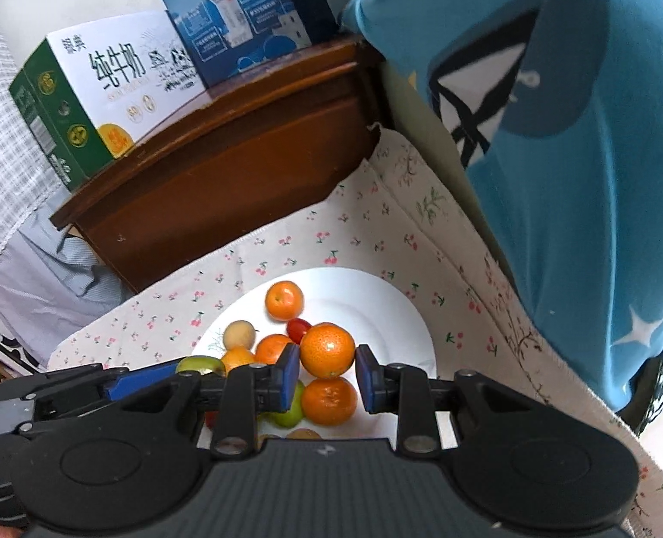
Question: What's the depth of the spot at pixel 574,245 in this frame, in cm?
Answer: 8.1 cm.

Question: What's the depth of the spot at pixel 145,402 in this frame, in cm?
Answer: 7.1 cm.

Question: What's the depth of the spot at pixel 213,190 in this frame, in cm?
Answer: 36.4 cm.

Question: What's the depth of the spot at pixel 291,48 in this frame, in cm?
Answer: 41.3 cm.

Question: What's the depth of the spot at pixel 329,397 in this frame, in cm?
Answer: 18.1 cm.

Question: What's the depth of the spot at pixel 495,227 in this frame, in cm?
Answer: 12.7 cm.

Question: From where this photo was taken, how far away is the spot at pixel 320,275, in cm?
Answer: 28.0 cm.

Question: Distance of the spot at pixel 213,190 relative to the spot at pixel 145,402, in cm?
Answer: 33.5 cm.

